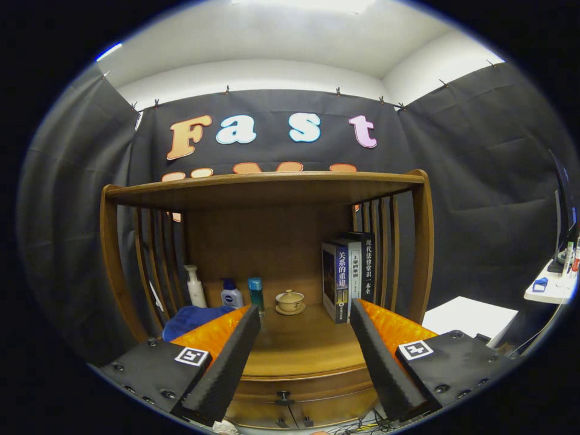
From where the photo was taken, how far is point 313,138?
1018 millimetres

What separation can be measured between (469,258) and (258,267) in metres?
1.11

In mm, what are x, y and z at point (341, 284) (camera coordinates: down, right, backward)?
(182, 122, -435)

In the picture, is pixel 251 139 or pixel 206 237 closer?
pixel 206 237

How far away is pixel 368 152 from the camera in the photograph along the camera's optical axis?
1.06 m

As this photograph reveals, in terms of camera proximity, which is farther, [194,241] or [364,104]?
[364,104]

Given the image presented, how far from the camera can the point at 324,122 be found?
1.04m

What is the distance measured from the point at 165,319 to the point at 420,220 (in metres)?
0.61

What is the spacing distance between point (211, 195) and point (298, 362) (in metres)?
0.40

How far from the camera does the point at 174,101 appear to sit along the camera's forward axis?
0.94m

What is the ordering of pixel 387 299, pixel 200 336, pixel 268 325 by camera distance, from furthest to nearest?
1. pixel 268 325
2. pixel 387 299
3. pixel 200 336

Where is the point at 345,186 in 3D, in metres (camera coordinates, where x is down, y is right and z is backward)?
(-0.059, 0.089, -0.311)

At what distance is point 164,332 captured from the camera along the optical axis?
293 millimetres

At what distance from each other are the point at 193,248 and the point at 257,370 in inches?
17.58

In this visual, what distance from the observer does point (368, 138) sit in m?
1.08

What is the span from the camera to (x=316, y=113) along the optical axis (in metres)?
1.04

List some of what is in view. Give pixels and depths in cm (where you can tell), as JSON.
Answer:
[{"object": "white table", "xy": [550, 290]}, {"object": "blue cloth", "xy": [191, 319], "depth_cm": 37.5}, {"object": "white pump bottle", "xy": [194, 286], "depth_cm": 48.7}, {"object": "small dark knob", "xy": [284, 399]}, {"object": "wooden cabinet", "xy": [266, 193]}, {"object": "saucer", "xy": [290, 312], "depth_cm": 50.9}]

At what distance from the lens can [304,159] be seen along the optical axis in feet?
3.28
